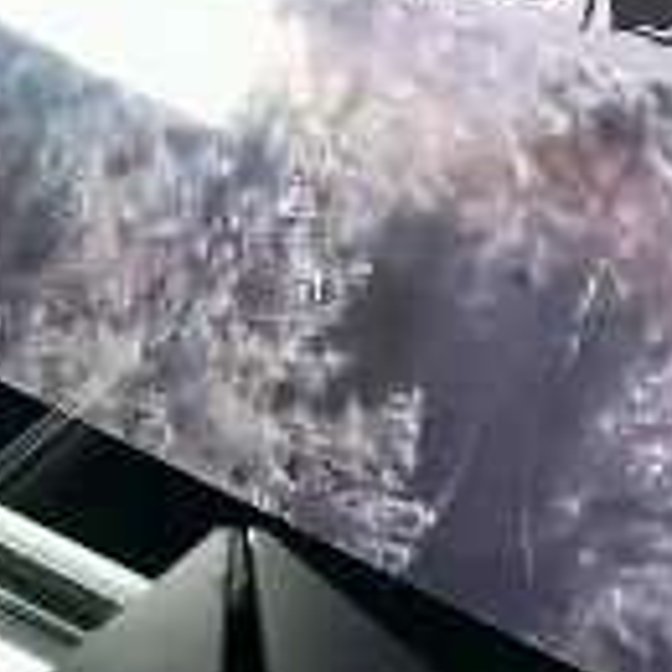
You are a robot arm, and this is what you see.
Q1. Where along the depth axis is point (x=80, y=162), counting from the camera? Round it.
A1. 33cm.

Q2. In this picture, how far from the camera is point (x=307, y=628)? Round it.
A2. 15cm.

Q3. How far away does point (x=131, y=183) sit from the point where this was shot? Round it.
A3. 33cm.

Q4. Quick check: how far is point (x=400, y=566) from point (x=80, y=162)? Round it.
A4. 14cm.

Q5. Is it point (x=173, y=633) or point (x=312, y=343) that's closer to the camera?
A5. Point (x=173, y=633).

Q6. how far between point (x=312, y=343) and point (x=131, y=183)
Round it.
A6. 7cm.

